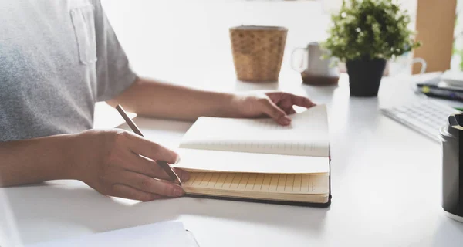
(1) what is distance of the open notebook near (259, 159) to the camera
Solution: Approx. 35.9 inches
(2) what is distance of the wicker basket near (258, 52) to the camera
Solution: Approx. 59.7 inches
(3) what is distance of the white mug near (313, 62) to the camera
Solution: Approx. 59.3 inches
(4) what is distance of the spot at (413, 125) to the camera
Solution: Approx. 44.4 inches
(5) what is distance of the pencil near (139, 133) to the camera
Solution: Approx. 36.2 inches
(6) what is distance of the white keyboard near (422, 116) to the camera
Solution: Approx. 45.8 inches
